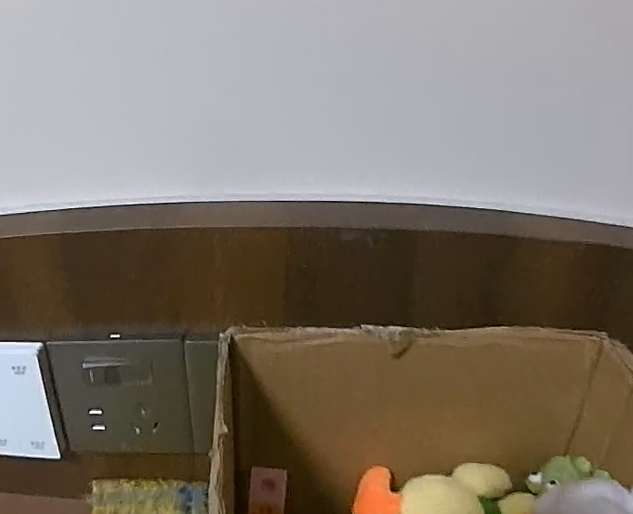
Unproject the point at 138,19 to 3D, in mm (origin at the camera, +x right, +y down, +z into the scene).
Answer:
(-94, -142, 302)

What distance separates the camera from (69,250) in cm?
30.4

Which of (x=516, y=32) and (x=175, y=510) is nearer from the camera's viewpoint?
(x=516, y=32)

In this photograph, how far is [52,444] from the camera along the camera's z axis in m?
0.338

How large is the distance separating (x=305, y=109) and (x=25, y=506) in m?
0.344

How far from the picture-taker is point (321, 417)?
0.315 metres

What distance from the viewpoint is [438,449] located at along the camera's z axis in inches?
13.05

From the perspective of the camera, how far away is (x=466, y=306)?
0.329 meters

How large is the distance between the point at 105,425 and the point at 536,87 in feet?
1.149

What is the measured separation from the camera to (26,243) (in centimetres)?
30.0

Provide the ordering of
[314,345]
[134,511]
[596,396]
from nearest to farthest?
[314,345] → [596,396] → [134,511]

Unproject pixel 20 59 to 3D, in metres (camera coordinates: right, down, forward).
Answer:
(-0.170, -0.128, 0.301)

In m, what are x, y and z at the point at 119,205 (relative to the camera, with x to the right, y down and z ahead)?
(-0.117, -0.033, 0.330)

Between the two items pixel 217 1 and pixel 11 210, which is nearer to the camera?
pixel 217 1

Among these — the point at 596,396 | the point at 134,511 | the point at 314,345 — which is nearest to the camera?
the point at 314,345

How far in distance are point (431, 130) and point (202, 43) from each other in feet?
0.466

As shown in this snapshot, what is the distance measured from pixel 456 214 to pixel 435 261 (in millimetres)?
37

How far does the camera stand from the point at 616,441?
0.298m

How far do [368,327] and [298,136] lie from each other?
4.65 inches

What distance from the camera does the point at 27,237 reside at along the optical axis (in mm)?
298

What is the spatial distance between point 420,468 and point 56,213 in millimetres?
275

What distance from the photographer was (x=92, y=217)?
0.315 m

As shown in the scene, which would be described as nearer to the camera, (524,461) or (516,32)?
(516,32)
